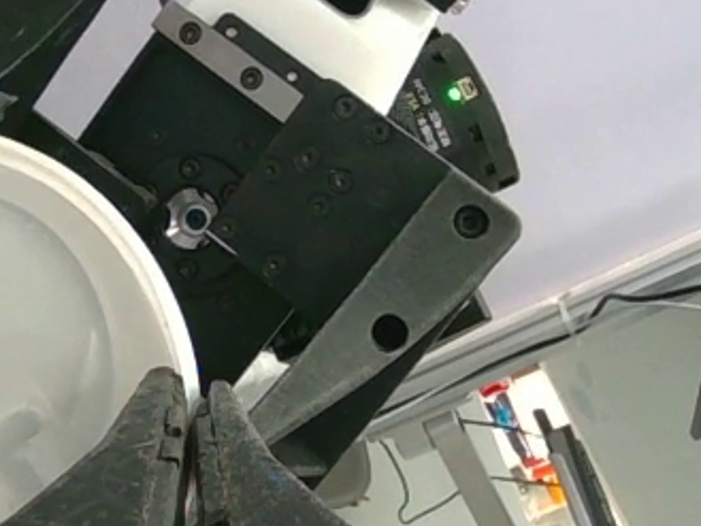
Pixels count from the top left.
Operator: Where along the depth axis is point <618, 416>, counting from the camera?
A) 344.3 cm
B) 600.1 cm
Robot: A
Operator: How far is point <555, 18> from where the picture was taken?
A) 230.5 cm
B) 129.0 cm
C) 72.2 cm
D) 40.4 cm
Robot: C
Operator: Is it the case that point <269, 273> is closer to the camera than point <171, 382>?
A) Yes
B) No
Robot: B
